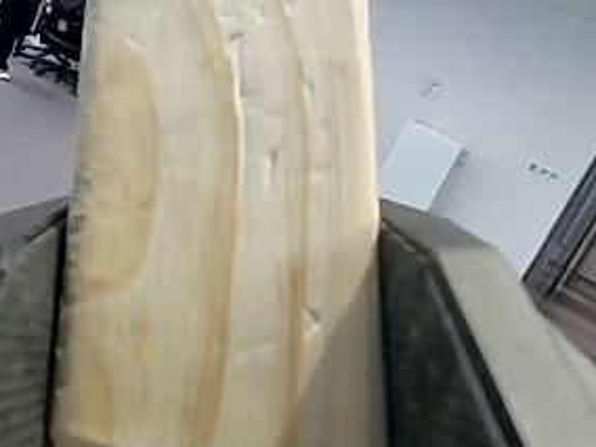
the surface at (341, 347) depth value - 8.1 centimetres
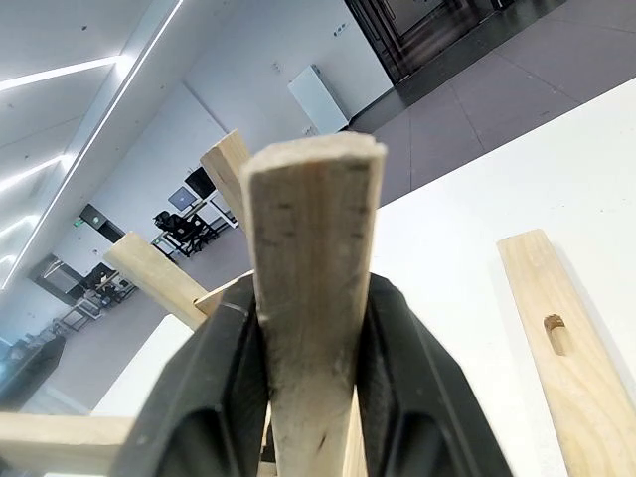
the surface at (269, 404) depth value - 8.0 centimetres
